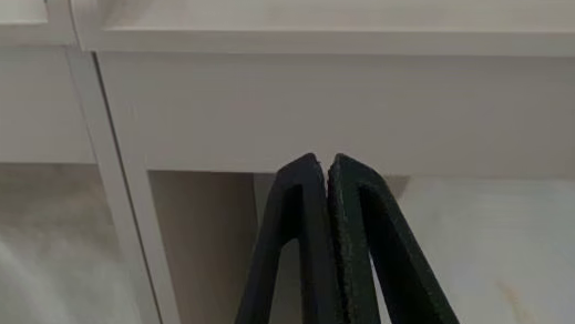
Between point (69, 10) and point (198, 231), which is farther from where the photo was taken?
point (198, 231)

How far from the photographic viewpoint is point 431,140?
43.2 centimetres

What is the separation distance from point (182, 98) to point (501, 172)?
19.7cm

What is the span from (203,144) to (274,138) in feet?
0.150

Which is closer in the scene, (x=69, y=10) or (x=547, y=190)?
(x=69, y=10)

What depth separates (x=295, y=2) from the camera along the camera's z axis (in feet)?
1.341

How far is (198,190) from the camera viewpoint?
0.606 meters

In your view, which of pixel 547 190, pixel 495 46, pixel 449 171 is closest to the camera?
pixel 495 46

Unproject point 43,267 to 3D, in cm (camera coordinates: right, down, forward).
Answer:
(-24.3, 10.5, 70.5)

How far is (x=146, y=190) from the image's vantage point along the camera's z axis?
1.601 ft

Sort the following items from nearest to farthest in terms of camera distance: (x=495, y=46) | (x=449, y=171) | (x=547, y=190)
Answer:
(x=495, y=46)
(x=449, y=171)
(x=547, y=190)

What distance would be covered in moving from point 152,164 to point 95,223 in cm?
27.0

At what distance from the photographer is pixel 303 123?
432 mm

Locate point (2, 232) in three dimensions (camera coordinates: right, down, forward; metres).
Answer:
(-0.281, 0.069, 0.698)

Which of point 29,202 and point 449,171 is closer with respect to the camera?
point 449,171

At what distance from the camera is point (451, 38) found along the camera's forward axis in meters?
0.380

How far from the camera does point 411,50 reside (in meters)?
0.386

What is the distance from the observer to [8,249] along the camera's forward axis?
697mm

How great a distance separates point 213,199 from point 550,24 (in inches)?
14.13

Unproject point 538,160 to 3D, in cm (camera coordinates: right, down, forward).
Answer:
(14.9, -0.1, 43.3)

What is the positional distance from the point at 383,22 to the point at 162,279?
0.267 m

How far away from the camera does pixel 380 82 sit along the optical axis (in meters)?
0.406

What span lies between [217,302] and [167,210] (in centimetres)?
20.4
